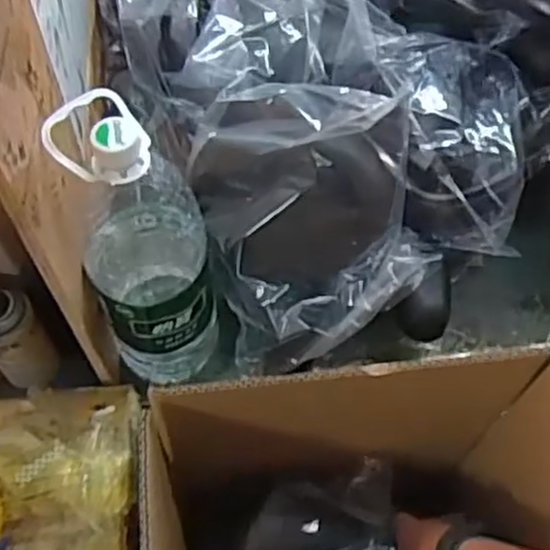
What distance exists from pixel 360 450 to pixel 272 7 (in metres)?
0.432

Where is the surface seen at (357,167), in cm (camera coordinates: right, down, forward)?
(7.0, -9.0, 59.0)

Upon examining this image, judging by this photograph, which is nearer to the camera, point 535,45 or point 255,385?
point 255,385

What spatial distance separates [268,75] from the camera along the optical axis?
0.651 meters

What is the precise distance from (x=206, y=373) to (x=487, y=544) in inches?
11.87

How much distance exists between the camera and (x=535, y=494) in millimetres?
577

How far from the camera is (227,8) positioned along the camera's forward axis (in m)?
0.678

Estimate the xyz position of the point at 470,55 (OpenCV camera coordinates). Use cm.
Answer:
(18.3, -20.6, 65.3)

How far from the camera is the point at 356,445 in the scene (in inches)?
25.44

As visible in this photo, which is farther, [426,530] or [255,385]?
[426,530]

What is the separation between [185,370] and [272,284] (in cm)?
15.7

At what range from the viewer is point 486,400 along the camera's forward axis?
22.78 inches

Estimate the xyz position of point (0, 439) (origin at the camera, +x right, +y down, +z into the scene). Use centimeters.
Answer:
(-22.2, 13.3, 57.3)

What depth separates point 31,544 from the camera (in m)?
0.553

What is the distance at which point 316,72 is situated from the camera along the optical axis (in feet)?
2.271

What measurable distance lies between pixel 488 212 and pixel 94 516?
0.430 meters

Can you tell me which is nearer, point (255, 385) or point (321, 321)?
point (255, 385)

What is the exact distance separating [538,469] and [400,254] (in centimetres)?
21.1

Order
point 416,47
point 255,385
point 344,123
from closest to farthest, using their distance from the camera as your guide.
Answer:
point 255,385
point 344,123
point 416,47

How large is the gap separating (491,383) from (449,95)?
0.256 metres

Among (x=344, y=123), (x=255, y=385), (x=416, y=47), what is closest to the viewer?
(x=255, y=385)

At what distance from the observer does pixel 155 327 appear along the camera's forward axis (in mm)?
601

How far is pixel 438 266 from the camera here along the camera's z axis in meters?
0.636
